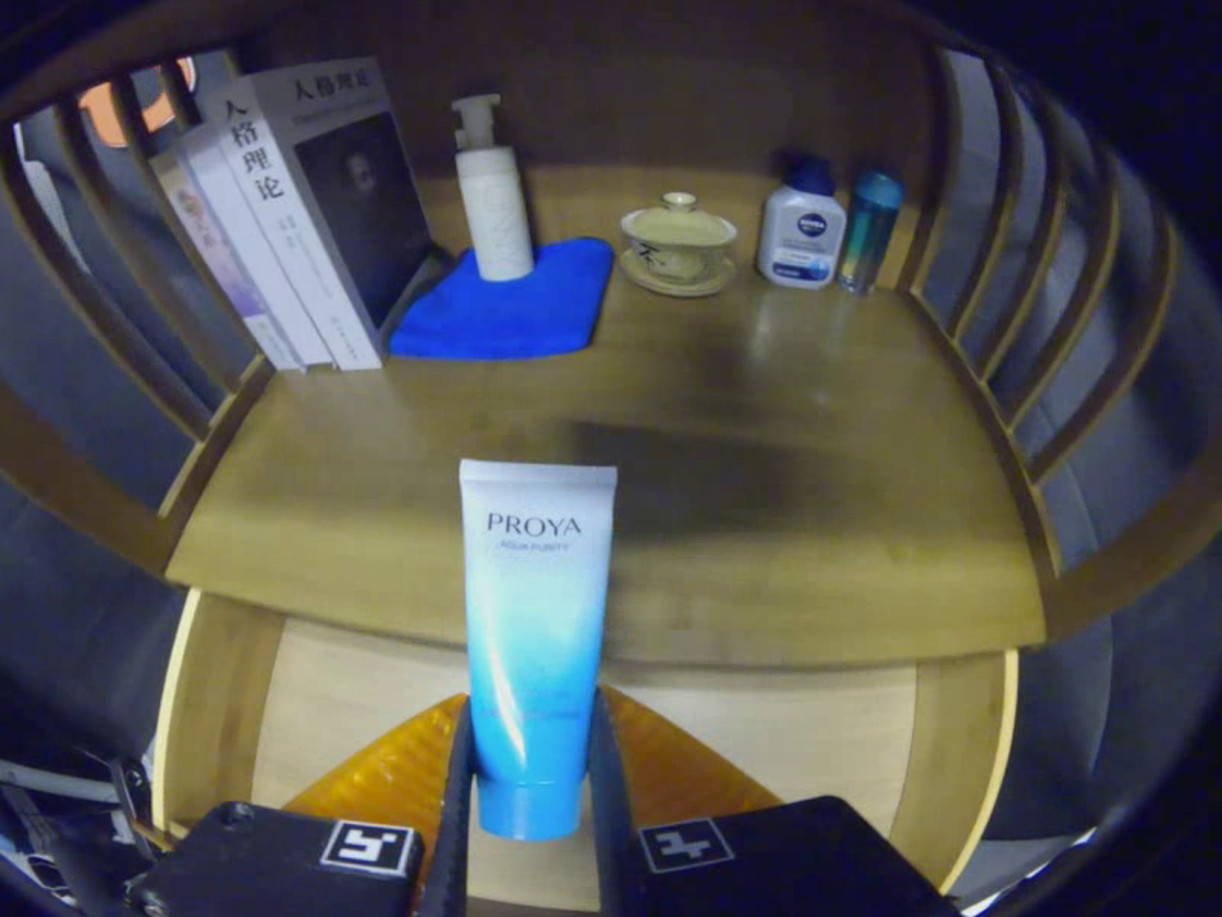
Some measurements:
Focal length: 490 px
**Told to pick the object farther right in the photo, which should the robot choose: the white pump bottle @ (495, 199) or the lidded cup?**
the lidded cup

**Which fits the blank to make this false, farther from or closer to: 'the white pump bottle @ (495, 199) is ___ the camera than the blue-white tube'?**
closer to

**Were the wrist camera rolled upside down about its lens axis, would the white pump bottle @ (495, 199) show up to the left or right of the lidded cup?**
right

